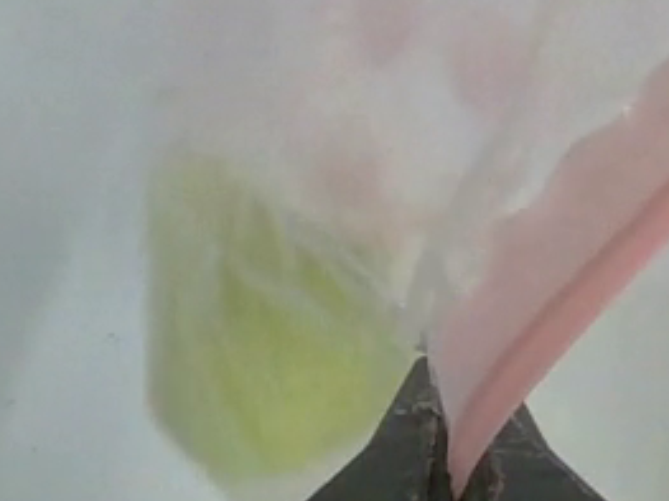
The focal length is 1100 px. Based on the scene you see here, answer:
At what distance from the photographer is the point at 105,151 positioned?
18.84 inches

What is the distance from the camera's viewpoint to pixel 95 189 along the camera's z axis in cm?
47.5

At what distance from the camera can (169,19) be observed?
0.488 m

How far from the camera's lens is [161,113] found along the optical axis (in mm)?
480

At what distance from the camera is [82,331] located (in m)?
0.463

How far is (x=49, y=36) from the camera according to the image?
0.488 metres

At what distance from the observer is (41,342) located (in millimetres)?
461

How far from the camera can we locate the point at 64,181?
0.475 m

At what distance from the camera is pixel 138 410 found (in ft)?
1.497

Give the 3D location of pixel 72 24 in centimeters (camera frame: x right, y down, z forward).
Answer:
(-11.1, -9.8, 49.0)
